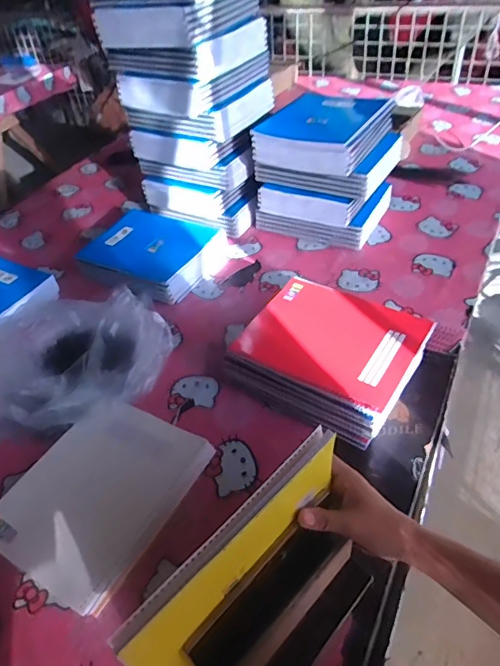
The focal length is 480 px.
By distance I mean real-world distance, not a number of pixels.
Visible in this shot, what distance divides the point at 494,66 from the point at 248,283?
150.9 centimetres

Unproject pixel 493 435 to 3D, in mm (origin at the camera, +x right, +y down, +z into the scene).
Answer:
(874, 366, 1709)

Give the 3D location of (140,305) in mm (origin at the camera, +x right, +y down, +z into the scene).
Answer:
(-193, -48, 837)

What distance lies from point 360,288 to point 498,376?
1273 mm

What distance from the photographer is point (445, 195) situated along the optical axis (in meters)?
1.19

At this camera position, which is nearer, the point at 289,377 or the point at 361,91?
the point at 289,377

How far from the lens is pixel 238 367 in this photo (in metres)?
0.75

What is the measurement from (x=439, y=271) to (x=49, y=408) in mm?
768

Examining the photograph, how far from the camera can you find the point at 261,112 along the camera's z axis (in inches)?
41.38

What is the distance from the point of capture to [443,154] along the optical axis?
54.62 inches

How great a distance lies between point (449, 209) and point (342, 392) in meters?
0.73

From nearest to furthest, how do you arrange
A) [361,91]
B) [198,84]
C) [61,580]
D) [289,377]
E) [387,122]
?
1. [61,580]
2. [289,377]
3. [198,84]
4. [387,122]
5. [361,91]

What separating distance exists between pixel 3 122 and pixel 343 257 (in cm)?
221.4

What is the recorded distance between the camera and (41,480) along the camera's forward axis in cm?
64.9

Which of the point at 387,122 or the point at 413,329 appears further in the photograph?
the point at 387,122

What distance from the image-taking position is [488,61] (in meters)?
1.78

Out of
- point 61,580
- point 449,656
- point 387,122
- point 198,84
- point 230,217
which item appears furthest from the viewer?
point 449,656

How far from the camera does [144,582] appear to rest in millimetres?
568

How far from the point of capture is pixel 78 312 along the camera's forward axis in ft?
2.83

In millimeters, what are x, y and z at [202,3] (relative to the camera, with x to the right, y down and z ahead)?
(-86, -593, 857)

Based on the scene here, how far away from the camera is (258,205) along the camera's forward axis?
42.91 inches

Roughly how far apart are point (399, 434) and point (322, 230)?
0.51 metres

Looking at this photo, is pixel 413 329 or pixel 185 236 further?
pixel 185 236
